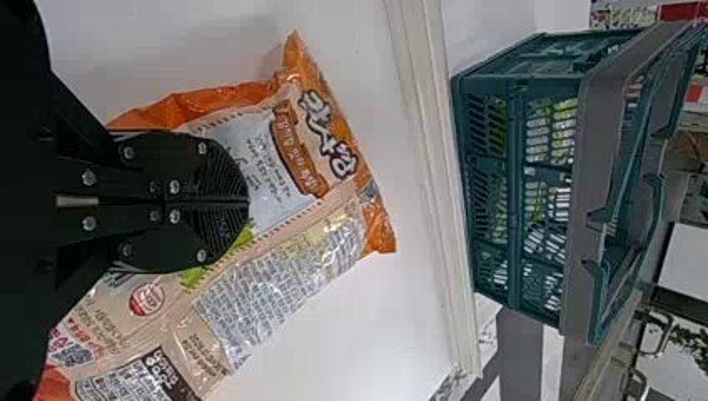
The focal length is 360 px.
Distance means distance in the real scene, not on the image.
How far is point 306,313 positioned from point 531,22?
0.435 metres

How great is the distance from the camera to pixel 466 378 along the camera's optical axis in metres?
2.530

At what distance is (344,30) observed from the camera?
0.272m

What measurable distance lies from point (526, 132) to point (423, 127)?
0.316ft

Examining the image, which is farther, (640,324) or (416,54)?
(640,324)

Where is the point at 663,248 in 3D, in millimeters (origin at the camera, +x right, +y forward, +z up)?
(6660, 7874, -1078)

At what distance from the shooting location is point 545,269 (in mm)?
401

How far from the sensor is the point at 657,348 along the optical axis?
262.54 inches

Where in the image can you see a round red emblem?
(147, 299)

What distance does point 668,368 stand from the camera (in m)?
7.532

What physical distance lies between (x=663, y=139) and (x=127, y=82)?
1.723 feet

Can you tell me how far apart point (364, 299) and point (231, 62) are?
0.811ft

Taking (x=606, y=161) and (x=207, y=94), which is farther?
(x=606, y=161)

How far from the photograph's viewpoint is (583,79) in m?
0.278

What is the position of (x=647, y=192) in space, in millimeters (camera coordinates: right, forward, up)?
(366, 457, 8)

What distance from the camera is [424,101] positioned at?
320mm

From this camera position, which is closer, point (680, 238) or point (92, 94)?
point (92, 94)

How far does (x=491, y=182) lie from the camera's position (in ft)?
1.301
